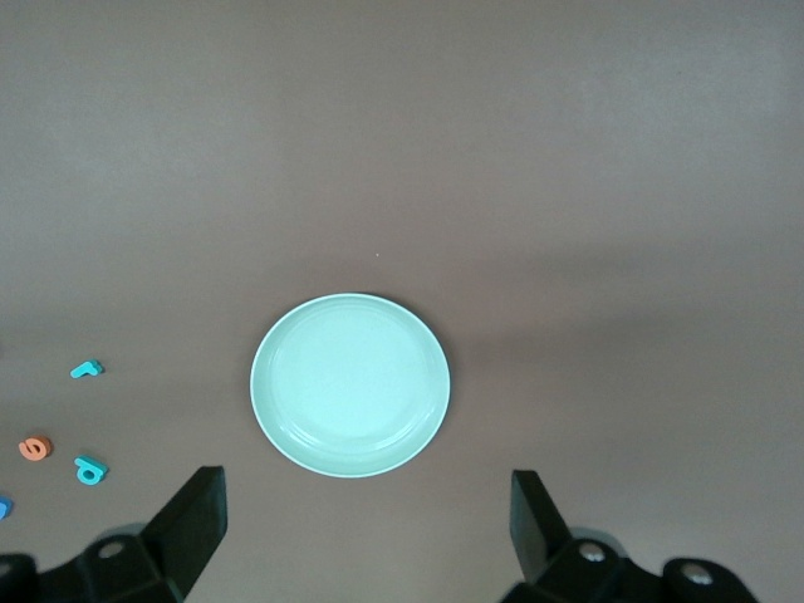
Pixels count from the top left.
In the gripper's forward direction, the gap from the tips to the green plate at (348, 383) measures 336mm.
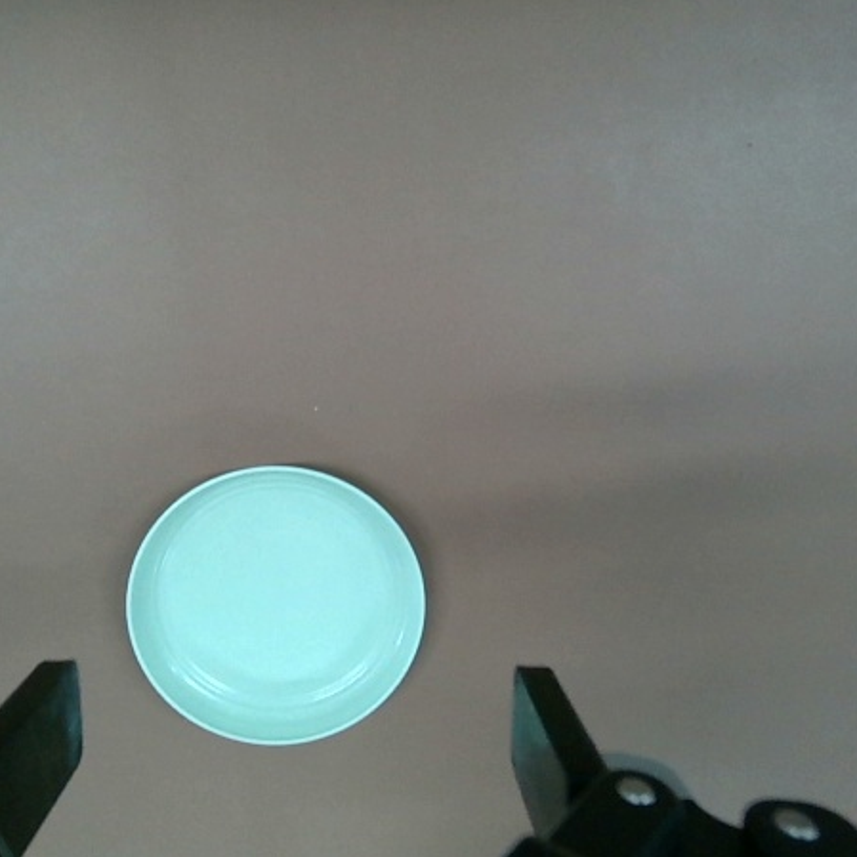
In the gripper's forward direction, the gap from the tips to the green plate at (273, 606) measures 337mm.
